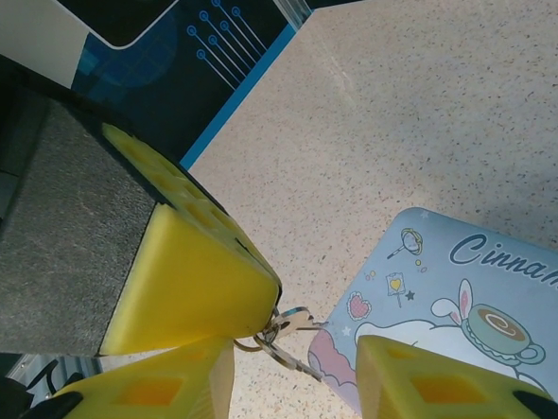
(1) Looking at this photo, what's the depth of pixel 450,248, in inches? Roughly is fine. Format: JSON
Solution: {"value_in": 9}
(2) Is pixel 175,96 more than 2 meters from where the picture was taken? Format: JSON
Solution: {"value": false}
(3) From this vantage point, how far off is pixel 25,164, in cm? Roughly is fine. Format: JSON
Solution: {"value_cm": 8}
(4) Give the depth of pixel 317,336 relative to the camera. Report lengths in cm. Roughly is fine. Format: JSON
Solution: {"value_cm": 24}
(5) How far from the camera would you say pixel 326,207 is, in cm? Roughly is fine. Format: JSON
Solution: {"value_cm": 41}
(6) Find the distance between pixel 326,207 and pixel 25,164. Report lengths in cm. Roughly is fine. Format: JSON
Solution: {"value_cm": 35}
